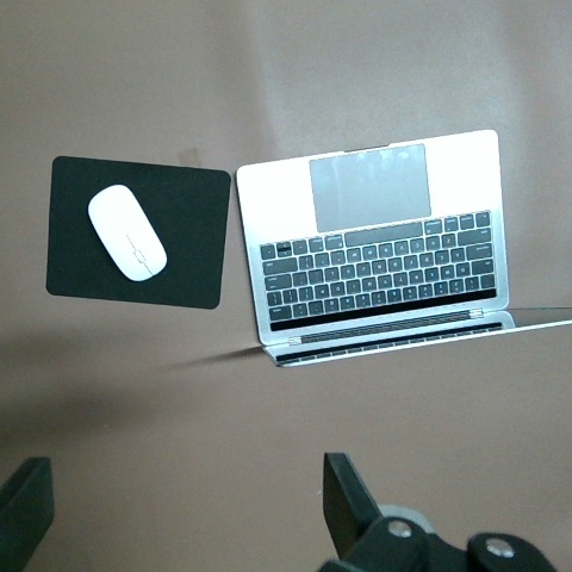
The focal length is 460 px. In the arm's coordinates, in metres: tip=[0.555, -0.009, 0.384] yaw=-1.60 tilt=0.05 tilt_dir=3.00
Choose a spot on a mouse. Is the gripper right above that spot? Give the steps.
Mouse: at (124, 229)
Going straight down, the gripper lands at: (212, 299)
Gap right in the picture ≈ -0.097 m
Gap up in the picture ≈ 0.084 m
Picture right, in the arm's axes = (cos(yaw), sin(yaw)) = (cos(-1.60), sin(-1.60)) = (-0.029, -1.000)
Picture up, in the arm's axes = (-sin(yaw), cos(yaw)) = (1.000, -0.029)
Move = gap right × picture right + gap up × picture up = -0.097 × (-0.029, -1.000) + 0.084 × (1.000, -0.029) = (0.087, 0.095) m
New position = tip + move = (0.555, -0.009) + (0.087, 0.095) = (0.642, 0.086) m
Distance to move = √(0.087² + 0.095²) = 0.129 m
Lined up (within 0.02 m)? 0.129 ≥ 0.02, so no
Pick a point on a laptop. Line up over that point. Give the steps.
Laptop: at (375, 244)
Going straight down, the gripper lands at: (212, 299)
Gap right in the picture ≈ 0.191 m
Gap up in the picture ≈ 0.062 m
Picture right, in the arm's axes = (cos(yaw), sin(yaw)) = (cos(-1.60), sin(-1.60)) = (-0.029, -1.000)
Picture up, in the arm's axes = (-sin(yaw), cos(yaw)) = (1.000, -0.029)
Move = gap right × picture right + gap up × picture up = 0.191 × (-0.029, -1.000) + 0.062 × (1.000, -0.029) = (0.056, -0.193) m
New position = tip + move = (0.555, -0.009) + (0.056, -0.193) = (0.611, -0.202) m
Distance to move = √(0.056² + (-0.193)²) = 0.201 m
Already lined up (within 0.02 m)? 0.201 ≥ 0.02, so no
